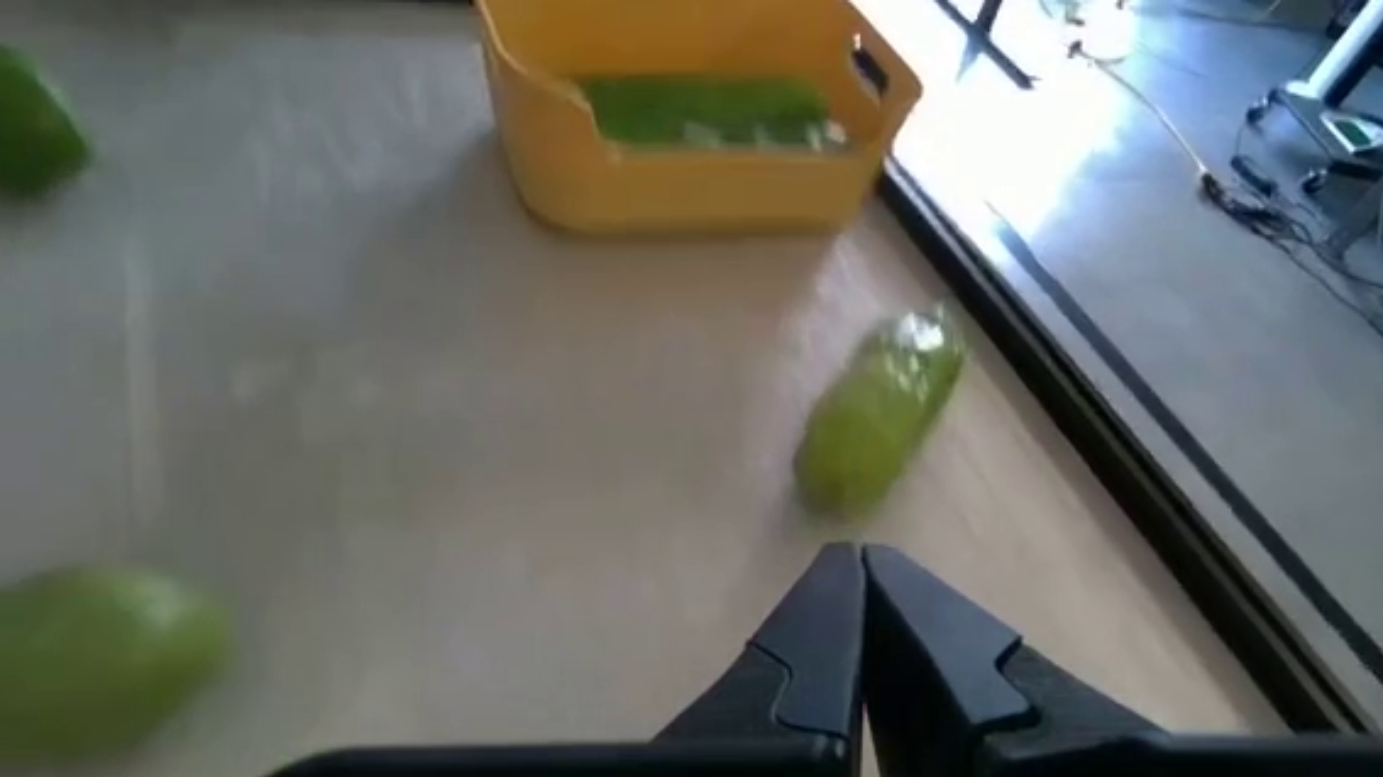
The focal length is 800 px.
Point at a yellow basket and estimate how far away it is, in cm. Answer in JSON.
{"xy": [599, 186], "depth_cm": 35.3}
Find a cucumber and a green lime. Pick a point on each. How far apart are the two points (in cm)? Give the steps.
Cucumber: at (883, 401), depth ≈ 29.8 cm
Green lime: at (45, 150), depth ≈ 28.9 cm
Gap in the image plane ≈ 32.2 cm
Depth gap = 29.8 − 28.9 = 0.9 cm
Straight-line distance = √(gap in the image plane² + depth gap²) = √(32.2² + 0.9²) = 32.2 cm
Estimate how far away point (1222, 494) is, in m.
1.768
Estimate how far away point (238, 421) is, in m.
0.268
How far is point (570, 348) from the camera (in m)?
0.332
